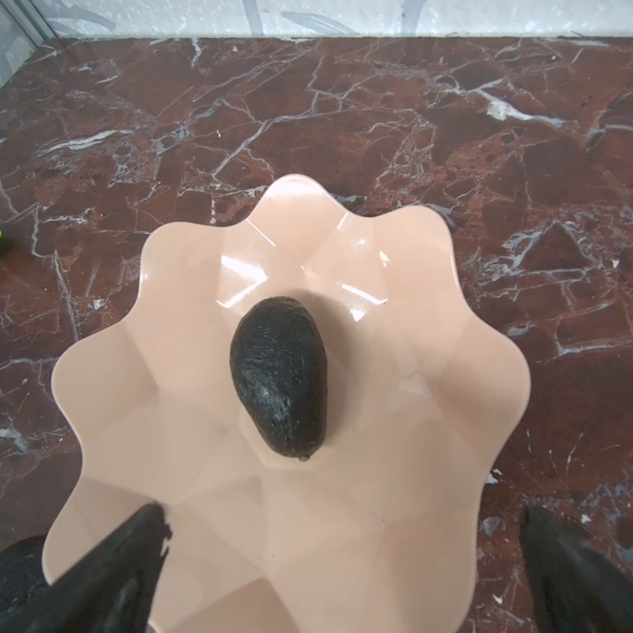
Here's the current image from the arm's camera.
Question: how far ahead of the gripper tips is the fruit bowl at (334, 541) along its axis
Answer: 5.7 centimetres

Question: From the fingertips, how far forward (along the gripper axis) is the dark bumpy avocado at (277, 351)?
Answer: 11.0 centimetres

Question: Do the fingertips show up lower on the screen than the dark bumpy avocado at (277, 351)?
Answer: yes

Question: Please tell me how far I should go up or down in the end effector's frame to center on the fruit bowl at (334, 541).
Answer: down: 9.6 centimetres

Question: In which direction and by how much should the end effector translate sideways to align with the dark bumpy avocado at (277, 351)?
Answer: left: 3.1 centimetres

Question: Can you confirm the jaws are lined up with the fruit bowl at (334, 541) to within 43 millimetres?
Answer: no

